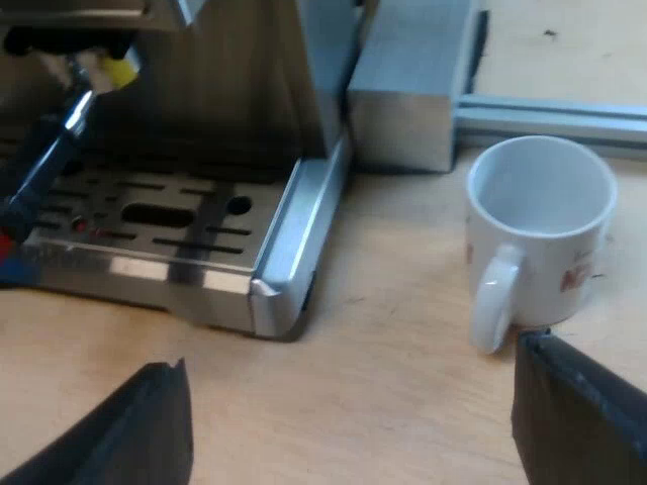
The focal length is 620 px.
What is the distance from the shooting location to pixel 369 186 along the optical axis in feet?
1.652

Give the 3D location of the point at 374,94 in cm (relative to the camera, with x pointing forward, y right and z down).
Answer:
(45.4, 3.1, -11.7)

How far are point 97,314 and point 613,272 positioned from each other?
0.368 m

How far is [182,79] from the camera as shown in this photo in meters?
0.436

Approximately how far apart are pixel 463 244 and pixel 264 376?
173 millimetres

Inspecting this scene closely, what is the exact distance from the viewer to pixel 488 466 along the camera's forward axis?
0.356 meters

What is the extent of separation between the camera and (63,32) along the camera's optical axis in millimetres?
343

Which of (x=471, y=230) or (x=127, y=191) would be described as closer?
(x=471, y=230)

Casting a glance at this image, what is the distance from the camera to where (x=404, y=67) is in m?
0.466

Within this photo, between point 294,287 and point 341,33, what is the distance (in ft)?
0.652

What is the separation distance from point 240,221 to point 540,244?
7.70 inches

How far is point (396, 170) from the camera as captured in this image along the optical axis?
1.663 feet

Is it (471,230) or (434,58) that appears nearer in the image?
(471,230)

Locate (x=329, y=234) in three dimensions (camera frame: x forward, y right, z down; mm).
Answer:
(477, -3, -14)

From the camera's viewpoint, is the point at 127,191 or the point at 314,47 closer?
the point at 314,47

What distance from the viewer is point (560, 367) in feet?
0.303

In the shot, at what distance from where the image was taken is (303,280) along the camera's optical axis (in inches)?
16.29
